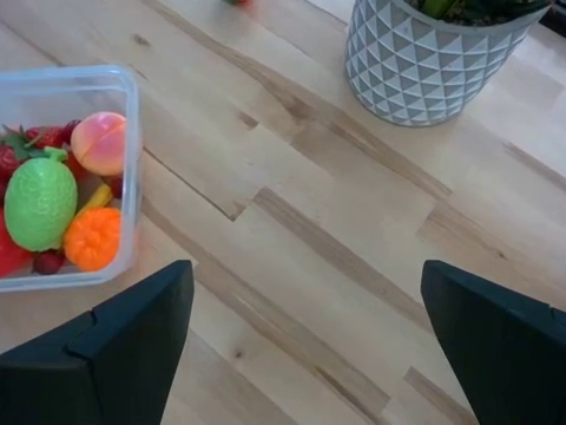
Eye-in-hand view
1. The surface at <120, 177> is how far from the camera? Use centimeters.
Approximately 32 cm.
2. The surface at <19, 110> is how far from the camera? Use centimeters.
Approximately 32 cm.
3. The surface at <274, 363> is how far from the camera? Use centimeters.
Approximately 30 cm.
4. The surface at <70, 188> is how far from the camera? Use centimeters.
Approximately 29 cm.
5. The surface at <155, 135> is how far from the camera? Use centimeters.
Approximately 36 cm.
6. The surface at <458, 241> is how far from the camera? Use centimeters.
Approximately 33 cm.
